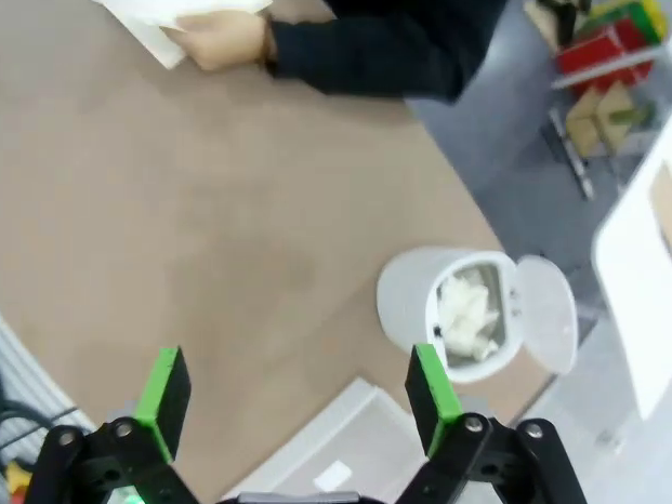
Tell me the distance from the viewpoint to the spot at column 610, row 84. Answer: 57.4 in
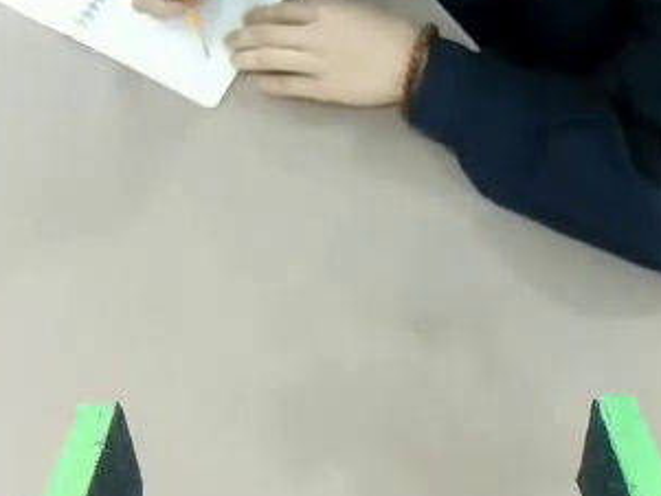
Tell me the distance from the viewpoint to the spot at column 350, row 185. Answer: 22.7 in
